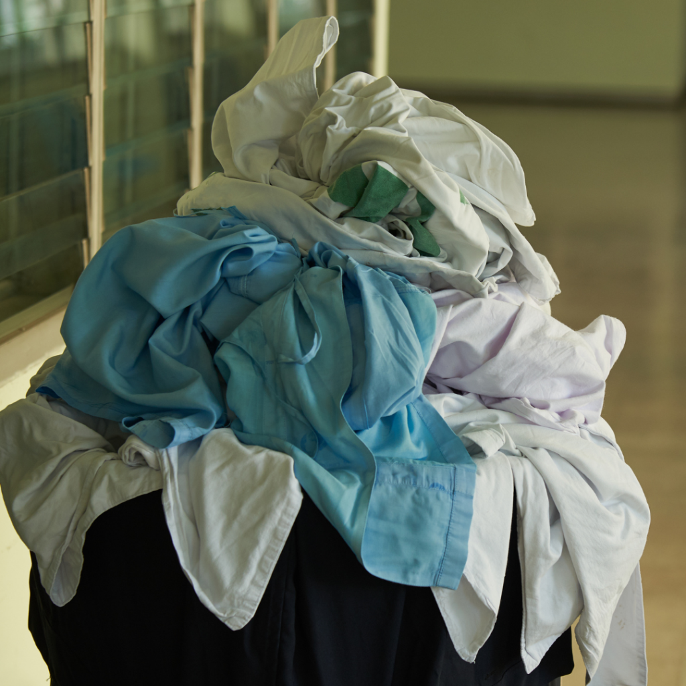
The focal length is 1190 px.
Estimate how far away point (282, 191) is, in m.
1.696
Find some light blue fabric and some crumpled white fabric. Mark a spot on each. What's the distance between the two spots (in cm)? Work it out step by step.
Light blue fabric: pixel (280, 376), depth ~ 153.5 cm
Crumpled white fabric: pixel (358, 135), depth ~ 167.8 cm
Offset across the image ~ 35.0 cm
Depth offset = 167.8 - 153.5 = 14.3 cm
Straight-line distance = sqrt(offset across the image**2 + depth offset**2) = sqrt(35.0**2 + 14.3**2) = 37.8 cm
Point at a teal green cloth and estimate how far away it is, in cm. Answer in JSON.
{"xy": [383, 203], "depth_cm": 165.7}
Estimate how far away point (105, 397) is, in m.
1.589
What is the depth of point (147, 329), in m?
1.592
